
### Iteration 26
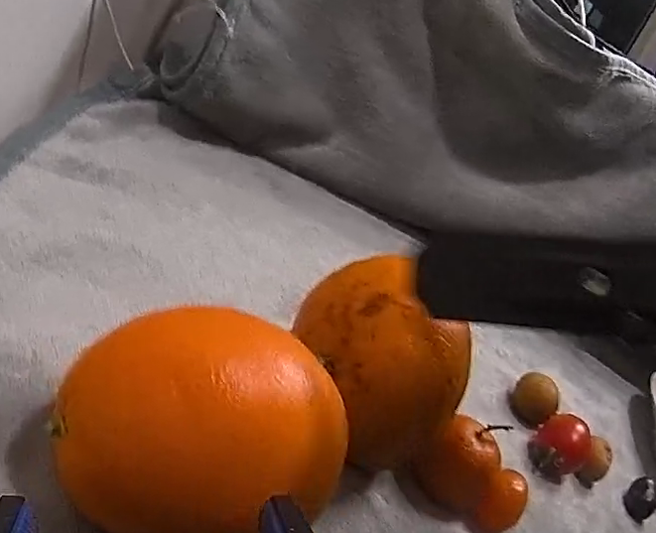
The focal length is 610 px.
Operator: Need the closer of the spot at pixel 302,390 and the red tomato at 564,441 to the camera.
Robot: The spot at pixel 302,390

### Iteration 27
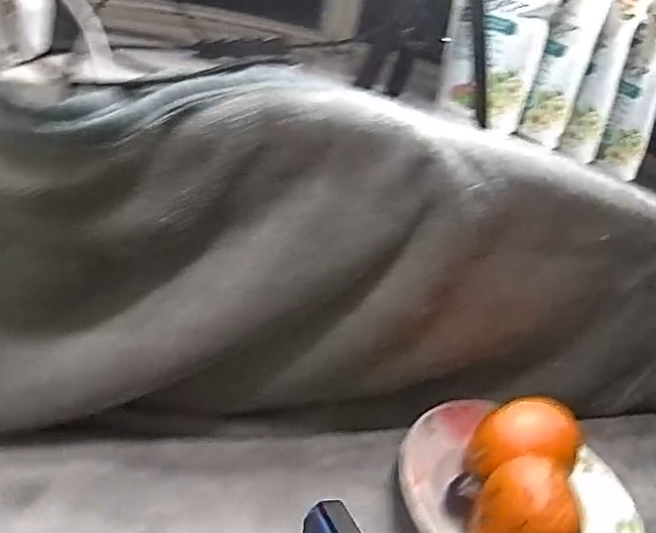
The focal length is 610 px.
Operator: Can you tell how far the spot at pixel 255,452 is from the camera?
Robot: 13.4 inches
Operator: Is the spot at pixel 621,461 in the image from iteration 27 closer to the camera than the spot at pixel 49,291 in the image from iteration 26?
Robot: No
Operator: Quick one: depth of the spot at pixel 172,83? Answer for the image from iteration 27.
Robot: 10.3 inches
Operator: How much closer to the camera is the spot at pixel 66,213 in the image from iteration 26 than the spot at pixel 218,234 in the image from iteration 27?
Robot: 2.7 inches
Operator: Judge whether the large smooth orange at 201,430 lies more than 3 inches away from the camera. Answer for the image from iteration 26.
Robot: Yes
